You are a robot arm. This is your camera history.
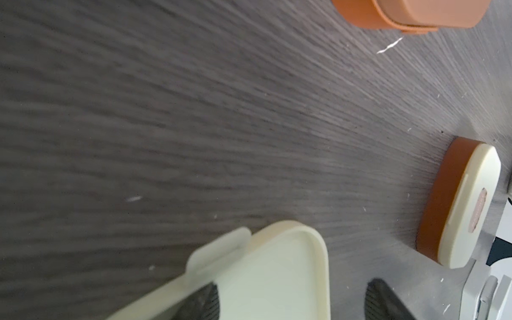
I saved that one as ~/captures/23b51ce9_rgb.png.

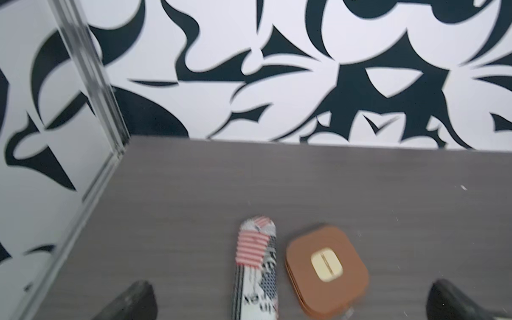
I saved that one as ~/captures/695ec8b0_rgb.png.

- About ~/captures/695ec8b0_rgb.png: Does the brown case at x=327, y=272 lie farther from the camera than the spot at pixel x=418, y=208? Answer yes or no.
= No.
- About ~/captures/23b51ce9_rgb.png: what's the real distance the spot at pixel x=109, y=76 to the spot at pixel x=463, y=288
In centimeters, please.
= 61.0
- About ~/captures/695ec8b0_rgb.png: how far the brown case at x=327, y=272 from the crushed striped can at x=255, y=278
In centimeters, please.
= 10.6
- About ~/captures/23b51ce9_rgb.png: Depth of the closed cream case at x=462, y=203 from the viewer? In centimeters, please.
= 21.4
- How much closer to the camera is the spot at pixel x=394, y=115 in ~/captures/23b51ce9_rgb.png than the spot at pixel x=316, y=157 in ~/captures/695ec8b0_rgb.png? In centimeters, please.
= 48.1
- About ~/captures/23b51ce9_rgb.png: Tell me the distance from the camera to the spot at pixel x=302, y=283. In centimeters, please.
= 13.3
